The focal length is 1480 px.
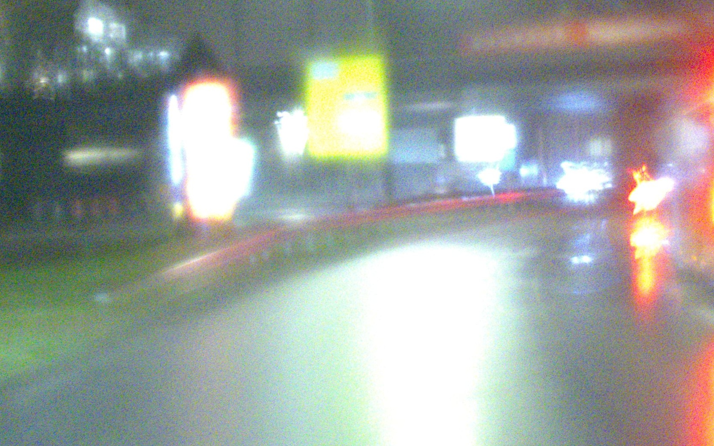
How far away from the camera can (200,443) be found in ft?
29.1

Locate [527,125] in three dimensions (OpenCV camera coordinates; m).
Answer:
(6.79, -3.87, 59.09)

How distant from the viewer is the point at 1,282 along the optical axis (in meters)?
21.8

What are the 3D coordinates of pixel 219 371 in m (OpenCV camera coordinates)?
(-1.14, 1.22, 12.21)

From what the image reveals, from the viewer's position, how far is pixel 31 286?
20701mm

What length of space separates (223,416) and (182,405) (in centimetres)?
50

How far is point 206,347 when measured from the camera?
551 inches

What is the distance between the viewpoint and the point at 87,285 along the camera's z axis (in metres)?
21.2

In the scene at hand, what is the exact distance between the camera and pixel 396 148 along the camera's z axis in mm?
45887

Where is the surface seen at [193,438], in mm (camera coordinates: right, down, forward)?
(-1000, 1308, 8993)

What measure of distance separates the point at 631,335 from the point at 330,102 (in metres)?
32.0

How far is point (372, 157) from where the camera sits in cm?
4607

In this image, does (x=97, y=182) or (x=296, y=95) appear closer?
(x=296, y=95)

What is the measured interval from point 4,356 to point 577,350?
17.7 feet

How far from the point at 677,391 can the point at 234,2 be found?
36142mm

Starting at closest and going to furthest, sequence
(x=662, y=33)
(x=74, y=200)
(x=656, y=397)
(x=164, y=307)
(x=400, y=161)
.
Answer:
(x=656, y=397) → (x=164, y=307) → (x=400, y=161) → (x=662, y=33) → (x=74, y=200)

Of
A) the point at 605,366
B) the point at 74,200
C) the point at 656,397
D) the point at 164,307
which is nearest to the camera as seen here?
the point at 656,397

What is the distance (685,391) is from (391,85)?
1376 inches

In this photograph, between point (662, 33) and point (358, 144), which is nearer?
point (358, 144)

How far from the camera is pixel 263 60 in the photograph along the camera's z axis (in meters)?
46.0

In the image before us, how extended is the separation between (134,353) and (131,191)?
194 feet

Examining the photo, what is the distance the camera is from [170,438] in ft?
29.4
